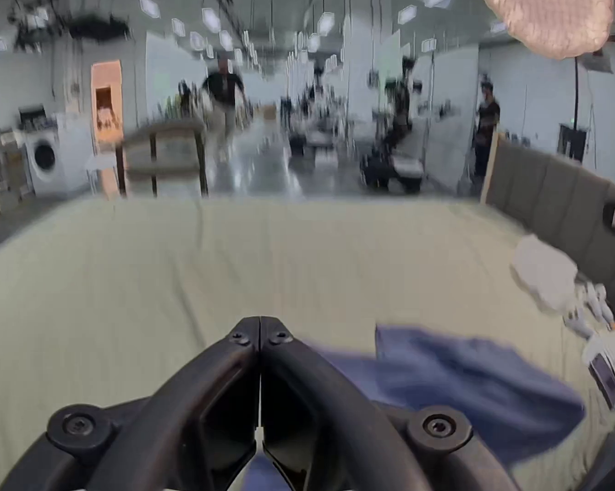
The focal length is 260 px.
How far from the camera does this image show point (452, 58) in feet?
7.58

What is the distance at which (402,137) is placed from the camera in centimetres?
257.9

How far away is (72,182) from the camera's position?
1.81m

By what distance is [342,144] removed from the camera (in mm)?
4243

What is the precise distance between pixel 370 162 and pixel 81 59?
816.5 cm

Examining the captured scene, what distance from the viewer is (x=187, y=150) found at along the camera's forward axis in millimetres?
4687

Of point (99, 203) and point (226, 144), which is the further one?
point (226, 144)

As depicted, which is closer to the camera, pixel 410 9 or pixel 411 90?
pixel 411 90

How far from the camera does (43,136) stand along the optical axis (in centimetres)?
142.4

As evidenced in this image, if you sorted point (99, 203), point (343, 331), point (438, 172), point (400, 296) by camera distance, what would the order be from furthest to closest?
1. point (438, 172)
2. point (99, 203)
3. point (400, 296)
4. point (343, 331)

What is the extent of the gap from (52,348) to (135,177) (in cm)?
138.8

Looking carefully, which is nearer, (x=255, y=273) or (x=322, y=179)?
(x=255, y=273)

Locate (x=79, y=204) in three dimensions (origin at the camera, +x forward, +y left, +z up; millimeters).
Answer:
(777, 935, 139)

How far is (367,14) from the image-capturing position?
4294 mm

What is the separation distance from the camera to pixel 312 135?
3941 mm

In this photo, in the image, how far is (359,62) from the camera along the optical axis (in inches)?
193.90

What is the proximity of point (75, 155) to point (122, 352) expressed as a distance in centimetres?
271.2

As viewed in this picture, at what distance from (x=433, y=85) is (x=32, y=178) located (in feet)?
16.65

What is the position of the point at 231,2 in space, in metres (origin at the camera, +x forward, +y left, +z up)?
(4.883, 1.844, 6.880)

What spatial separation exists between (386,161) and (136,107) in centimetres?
651.9

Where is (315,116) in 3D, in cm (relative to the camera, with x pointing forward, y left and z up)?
(378.5, -19.1, 201.9)

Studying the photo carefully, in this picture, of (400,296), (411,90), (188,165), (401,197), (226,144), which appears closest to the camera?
(400,296)

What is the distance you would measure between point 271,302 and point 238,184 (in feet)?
8.01
